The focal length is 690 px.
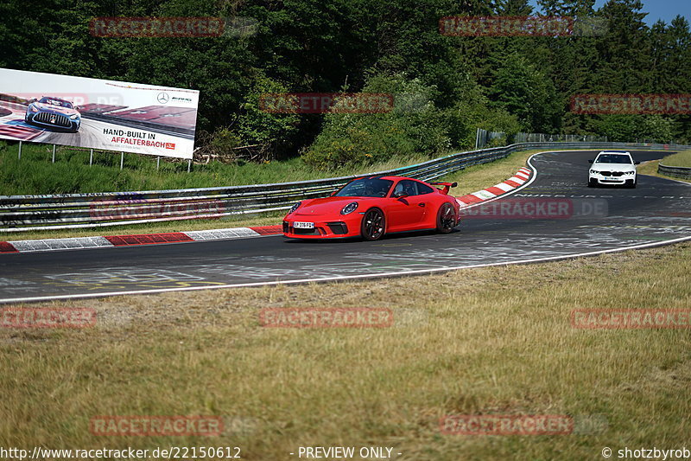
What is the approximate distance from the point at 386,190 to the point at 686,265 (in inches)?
234

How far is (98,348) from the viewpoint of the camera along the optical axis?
5680mm

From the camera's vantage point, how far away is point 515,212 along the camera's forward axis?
2019 cm

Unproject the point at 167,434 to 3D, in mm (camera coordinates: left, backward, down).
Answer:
(1041, -4047, 1190)

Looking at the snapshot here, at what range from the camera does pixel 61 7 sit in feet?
173

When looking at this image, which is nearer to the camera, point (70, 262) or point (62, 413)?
point (62, 413)

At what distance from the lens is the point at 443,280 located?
9.19 metres

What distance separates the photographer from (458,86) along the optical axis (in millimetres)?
66188

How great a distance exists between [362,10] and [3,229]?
1657 inches

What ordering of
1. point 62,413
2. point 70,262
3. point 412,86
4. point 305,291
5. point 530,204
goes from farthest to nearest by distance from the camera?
point 412,86, point 530,204, point 70,262, point 305,291, point 62,413

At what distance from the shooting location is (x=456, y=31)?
61.7m

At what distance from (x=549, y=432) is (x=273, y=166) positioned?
3812cm

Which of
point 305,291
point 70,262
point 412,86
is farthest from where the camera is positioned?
point 412,86

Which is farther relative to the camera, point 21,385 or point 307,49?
point 307,49

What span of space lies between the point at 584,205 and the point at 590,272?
12.8 metres

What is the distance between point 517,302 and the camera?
7.73 m

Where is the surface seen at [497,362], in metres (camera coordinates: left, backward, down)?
(-1.19, -5.44, 1.04)

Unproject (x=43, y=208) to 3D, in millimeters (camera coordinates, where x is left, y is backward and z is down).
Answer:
(6980, -16031, -519)

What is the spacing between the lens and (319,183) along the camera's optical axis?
2027 centimetres

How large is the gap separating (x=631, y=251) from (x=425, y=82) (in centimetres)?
4358

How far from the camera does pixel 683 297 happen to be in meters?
8.16

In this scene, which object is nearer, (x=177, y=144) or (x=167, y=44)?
(x=177, y=144)

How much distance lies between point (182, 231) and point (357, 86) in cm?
4229
